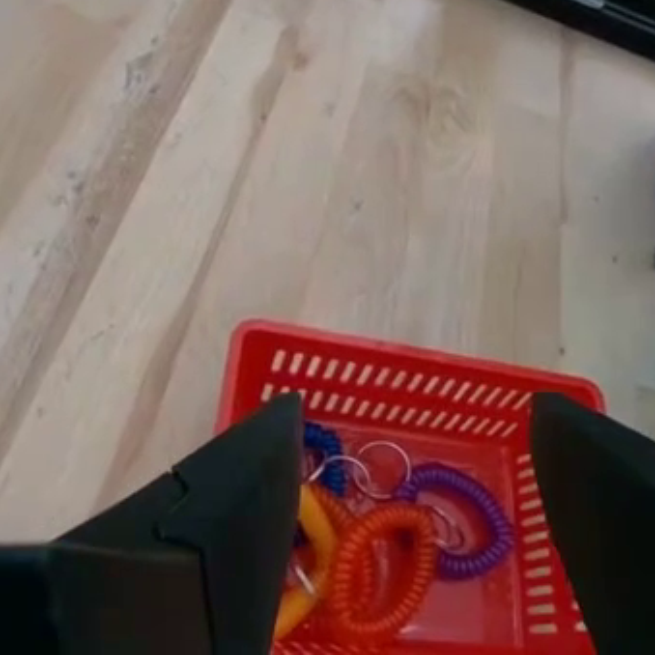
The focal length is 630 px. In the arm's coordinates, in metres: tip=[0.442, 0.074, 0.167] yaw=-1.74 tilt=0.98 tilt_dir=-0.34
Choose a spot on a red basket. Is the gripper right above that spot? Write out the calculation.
Red basket: pixel (408, 377)
Going straight down, the gripper lands at: (274, 588)
Error right in the picture ≈ 0.041 m
Error up in the picture ≈ 0.073 m
Picture right, in the arm's axes = (cos(yaw), sin(yaw)) = (cos(-1.74), sin(-1.74)) = (-0.168, -0.986)
Picture up, in the arm's axes = (-sin(yaw), cos(yaw)) = (0.986, -0.168)
Move = error right × picture right + error up × picture up = 0.041 × (-0.168, -0.986) + 0.073 × (0.986, -0.168) = (0.065, -0.053) m
New position = tip + move = (0.442, 0.074) + (0.065, -0.053) = (0.507, 0.021) m
Distance to move = √(0.065² + (-0.053)²) = 0.084 m
Lined up (within 0.02 m)? 0.084 ≥ 0.02, so no
